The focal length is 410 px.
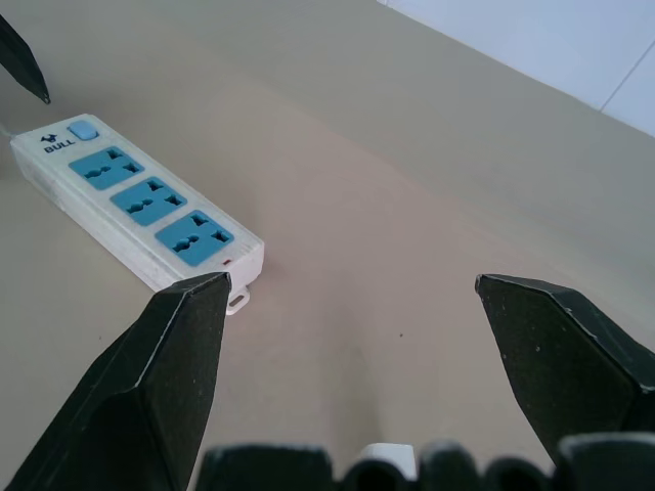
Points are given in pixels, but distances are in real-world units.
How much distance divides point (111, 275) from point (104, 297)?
0.01 meters

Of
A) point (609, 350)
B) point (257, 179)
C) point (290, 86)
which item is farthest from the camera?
point (290, 86)

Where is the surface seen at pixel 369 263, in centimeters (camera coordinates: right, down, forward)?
(3.6, 1.4, 30.3)

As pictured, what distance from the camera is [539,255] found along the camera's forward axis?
1.171 feet

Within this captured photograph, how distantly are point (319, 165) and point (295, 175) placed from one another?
0.03 meters

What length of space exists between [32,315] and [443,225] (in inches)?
11.82

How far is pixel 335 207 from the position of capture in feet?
1.09

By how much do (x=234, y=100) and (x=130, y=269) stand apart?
0.22 meters

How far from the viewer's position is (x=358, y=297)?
0.917 feet

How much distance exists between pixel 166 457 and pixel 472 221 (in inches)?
13.65

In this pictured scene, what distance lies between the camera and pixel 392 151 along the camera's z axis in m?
0.41

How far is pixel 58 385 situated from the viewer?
197 millimetres

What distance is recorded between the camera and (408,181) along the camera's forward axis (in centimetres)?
38.1

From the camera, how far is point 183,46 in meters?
0.45

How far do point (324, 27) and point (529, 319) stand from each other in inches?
23.27

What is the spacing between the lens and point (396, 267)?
30.6cm

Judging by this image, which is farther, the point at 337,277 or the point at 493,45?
the point at 493,45

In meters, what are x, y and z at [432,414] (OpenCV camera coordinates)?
(0.065, 0.100, 0.236)

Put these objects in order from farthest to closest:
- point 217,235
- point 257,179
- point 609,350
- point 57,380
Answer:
point 257,179 → point 217,235 → point 57,380 → point 609,350

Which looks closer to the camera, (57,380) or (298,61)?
(57,380)

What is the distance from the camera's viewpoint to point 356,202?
0.34 m

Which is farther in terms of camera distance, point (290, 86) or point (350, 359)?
point (290, 86)

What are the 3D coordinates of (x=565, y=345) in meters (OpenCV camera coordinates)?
(0.043, 0.018, 0.070)
